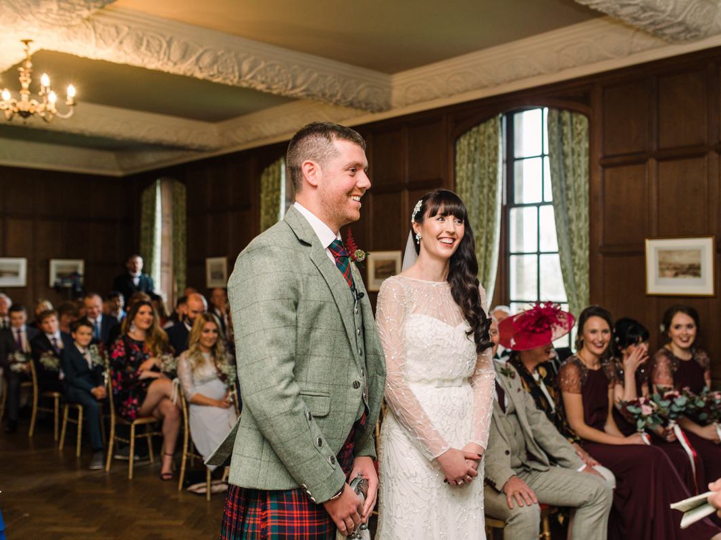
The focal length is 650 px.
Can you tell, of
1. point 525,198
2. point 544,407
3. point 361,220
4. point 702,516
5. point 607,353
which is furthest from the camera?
point 361,220

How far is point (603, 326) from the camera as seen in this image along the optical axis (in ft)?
14.3

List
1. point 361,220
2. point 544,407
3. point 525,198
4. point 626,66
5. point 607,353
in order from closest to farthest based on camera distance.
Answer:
point 544,407
point 607,353
point 626,66
point 525,198
point 361,220

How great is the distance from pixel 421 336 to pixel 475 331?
0.79 ft

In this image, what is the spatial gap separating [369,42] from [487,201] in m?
2.11

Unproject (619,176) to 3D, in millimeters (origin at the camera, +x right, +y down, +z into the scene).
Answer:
(2423, -874, 5991)

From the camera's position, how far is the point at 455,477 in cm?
258

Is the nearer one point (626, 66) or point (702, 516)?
point (702, 516)

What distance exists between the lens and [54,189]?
12.0 meters

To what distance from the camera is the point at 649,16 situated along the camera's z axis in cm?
490

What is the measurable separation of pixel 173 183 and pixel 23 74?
19.0 feet

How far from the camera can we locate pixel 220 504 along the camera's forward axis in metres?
5.04

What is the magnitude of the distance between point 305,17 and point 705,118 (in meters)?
3.64

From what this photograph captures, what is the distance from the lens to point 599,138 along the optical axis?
615cm

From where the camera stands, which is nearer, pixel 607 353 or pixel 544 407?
pixel 544 407

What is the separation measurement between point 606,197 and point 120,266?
9676 mm

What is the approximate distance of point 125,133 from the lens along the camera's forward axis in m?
9.78

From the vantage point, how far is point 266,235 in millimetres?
1772

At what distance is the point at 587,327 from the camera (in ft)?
14.5

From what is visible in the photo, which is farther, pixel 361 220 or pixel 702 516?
pixel 361 220

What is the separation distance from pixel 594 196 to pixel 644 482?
3.18 m

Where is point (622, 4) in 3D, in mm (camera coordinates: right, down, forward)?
(1911, -1938, 4677)

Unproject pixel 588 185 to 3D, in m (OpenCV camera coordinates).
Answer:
(2.22, -0.82, 6.25)
